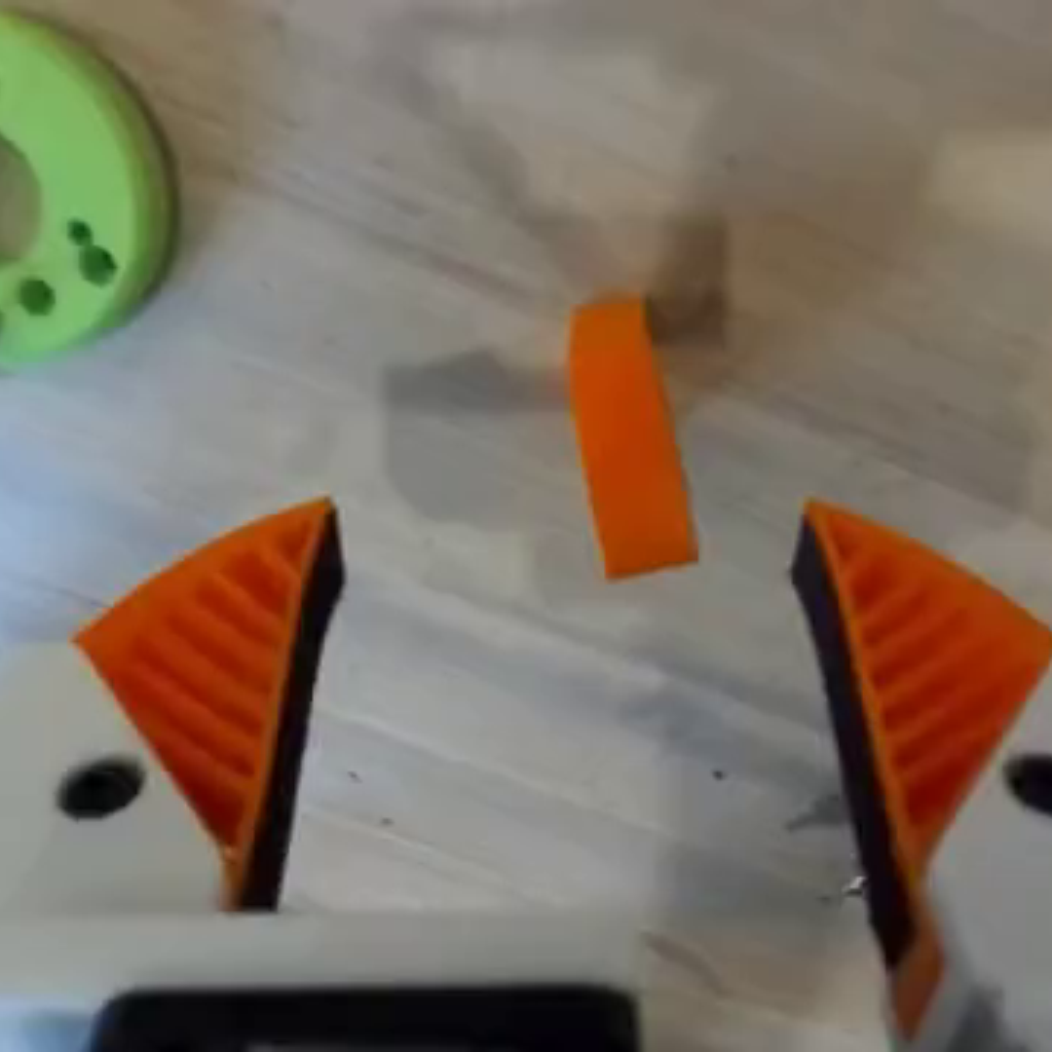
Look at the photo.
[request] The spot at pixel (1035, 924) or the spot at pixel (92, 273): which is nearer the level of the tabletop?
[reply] the spot at pixel (92, 273)
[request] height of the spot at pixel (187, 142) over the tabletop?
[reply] 0 millimetres
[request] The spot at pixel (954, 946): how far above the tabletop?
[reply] 229 millimetres
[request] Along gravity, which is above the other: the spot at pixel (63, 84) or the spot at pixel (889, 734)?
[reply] the spot at pixel (889, 734)
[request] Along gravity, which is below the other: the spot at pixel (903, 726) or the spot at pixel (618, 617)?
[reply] the spot at pixel (618, 617)
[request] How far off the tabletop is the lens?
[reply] 285 millimetres
